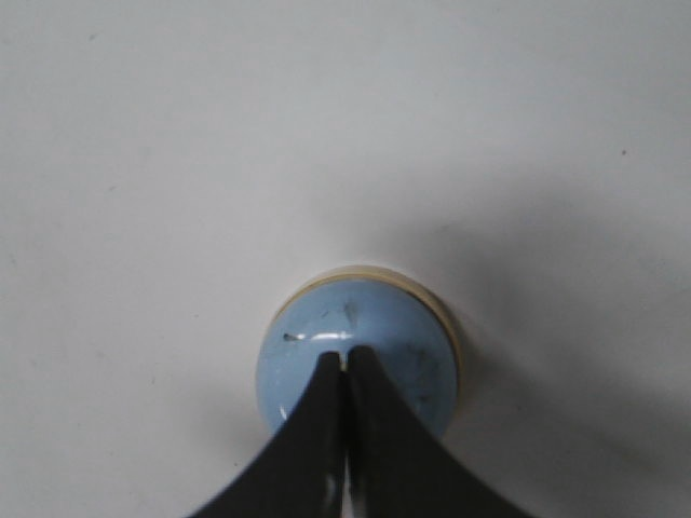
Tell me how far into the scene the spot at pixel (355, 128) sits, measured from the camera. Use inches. 6.8
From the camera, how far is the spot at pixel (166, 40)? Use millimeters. 180
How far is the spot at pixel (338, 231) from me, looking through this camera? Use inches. 6.8
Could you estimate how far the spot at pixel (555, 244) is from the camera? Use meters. 0.164
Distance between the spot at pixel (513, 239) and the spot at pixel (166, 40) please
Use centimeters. 13.1
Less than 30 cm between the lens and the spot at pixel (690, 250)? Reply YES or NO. YES.
